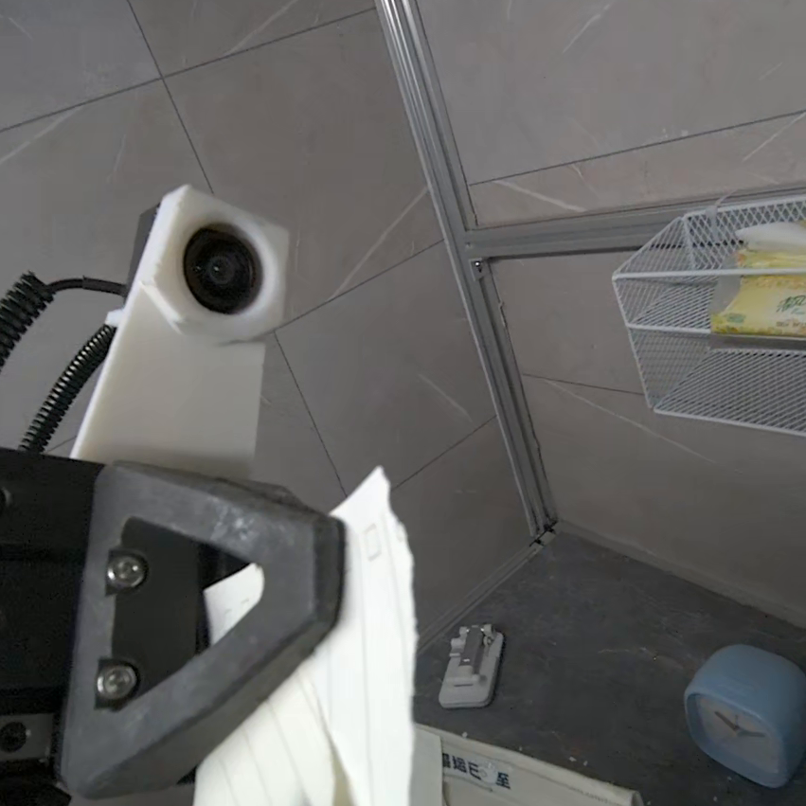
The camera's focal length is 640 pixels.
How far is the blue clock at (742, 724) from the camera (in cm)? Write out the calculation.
Actual span ≈ 10.6 cm
Endpoints: (721, 762), (782, 657)
Span in pixels = √((782 − 721)² + (762 − 657)²) = 121 px
Distance from the camera = focal length × actual span ÷ span in pixels = 640 × 10.6 ÷ 121 = 56.1 cm
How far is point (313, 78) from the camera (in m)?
0.708
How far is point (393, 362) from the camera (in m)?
0.834
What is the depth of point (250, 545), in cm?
10.0
